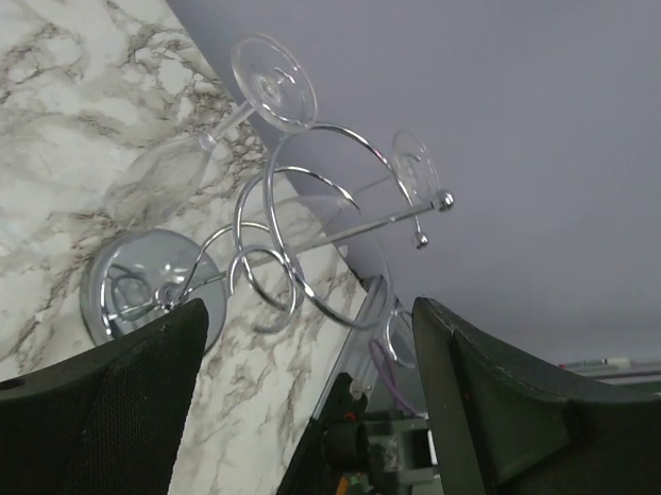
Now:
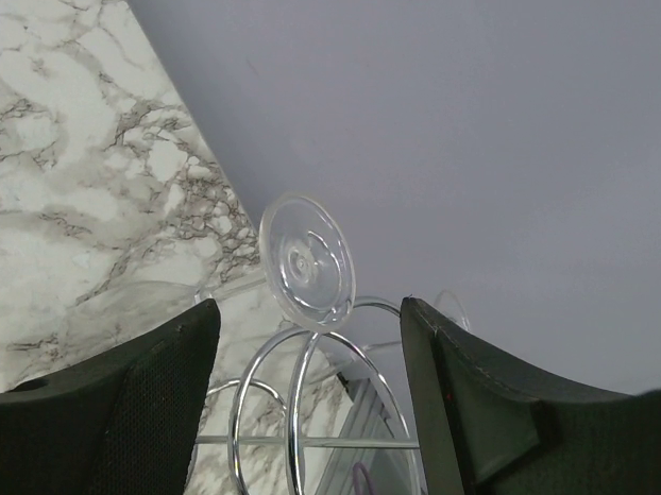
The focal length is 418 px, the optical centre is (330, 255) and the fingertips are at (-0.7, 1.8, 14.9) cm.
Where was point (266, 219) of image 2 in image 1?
[233, 58]
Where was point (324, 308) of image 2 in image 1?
[295, 120]
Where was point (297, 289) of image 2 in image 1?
[273, 107]
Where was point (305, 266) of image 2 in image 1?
[274, 89]
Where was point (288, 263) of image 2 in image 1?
[261, 90]
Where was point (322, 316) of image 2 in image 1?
[293, 125]
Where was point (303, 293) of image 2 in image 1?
[279, 110]
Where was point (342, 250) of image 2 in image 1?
[299, 73]
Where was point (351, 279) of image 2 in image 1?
[312, 97]
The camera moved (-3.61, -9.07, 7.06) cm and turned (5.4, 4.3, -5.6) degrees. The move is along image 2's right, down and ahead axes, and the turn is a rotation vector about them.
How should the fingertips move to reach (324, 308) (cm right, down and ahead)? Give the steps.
Same point in image 1: (295, 120)
Lens distortion: small
With the camera's turn undone = (295, 120) rotated by (-5.4, -4.3, 5.6) degrees = (276, 157)
Parallax in y = 157 − 308 = -151 px
Pixels from centre = 157 − 255 = -98 px
Depth = (focal length × move down − pixels from centre × move ahead) / parallax = (418 × (-9.07) − (-98) × 7.06) / (-151) = (-3791.26 − (-691.88)) / (-151) = -3099.38 / (-151) = 20.5 cm
Right of the camera = (x − centre x) × depth / focal length = (324 − 330) × 20.5 / 418 = -0.3 cm
Down from the camera = (y − centre y) × depth / focal length = (308 − 255) × 20.5 / 418 = 2.6 cm
Offset = (right, down, depth) − fingertips = (-0.3, 2.6, 20.5) − (-0.7, 1.8, 14.9) = (0.4, 0.8, 5.6) cm
Would closing now pinch that exact spot? no
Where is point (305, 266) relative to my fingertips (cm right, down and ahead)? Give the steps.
Same point in image 1: (274, 89)
Lens distortion: small
With the camera's turn undone = (274, 89) rotated by (-5.4, -4.3, 5.6) degrees = (258, 125)
Parallax in y = 125 − 266 = -141 px
Pixels from centre = 125 − 255 = -130 px
Depth = (focal length × move down − pixels from centre × move ahead) / parallax = (418 × (-9.07) − (-130) × 7.06) / (-141) = (-3791.26 − (-917.8)) / (-141) = -2873.46 / (-141) = 20.4 cm
Right of the camera = (x − centre x) × depth / focal length = (305 − 330) × 20.4 / 418 = -1.2 cm
Down from the camera = (y − centre y) × depth / focal length = (266 − 255) × 20.4 / 418 = 0.5 cm
Offset = (right, down, depth) − fingertips = (-1.2, 0.5, 20.4) − (-0.7, 1.8, 14.9) = (-0.5, -1.3, 5.5) cm
Would closing now pinch that exact spot? no
